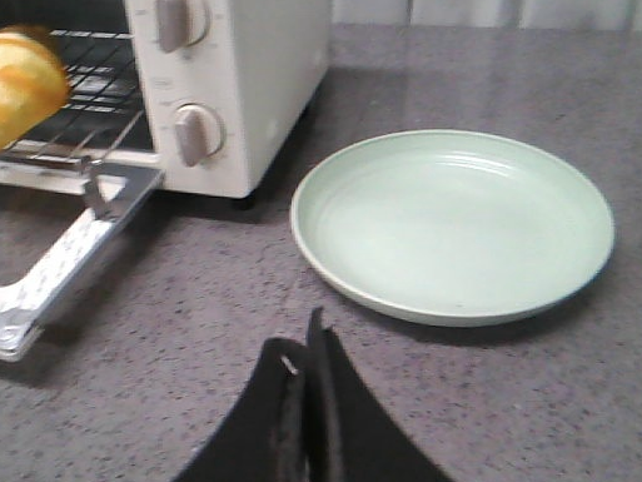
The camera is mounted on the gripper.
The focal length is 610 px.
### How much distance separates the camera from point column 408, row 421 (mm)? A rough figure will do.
308mm

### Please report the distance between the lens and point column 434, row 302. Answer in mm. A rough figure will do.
364mm

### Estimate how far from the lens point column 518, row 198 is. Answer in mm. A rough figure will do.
436mm

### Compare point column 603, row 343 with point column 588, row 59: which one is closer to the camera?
Point column 603, row 343

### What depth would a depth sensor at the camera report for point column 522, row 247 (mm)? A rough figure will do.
398mm

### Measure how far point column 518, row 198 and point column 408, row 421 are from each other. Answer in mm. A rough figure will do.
197mm

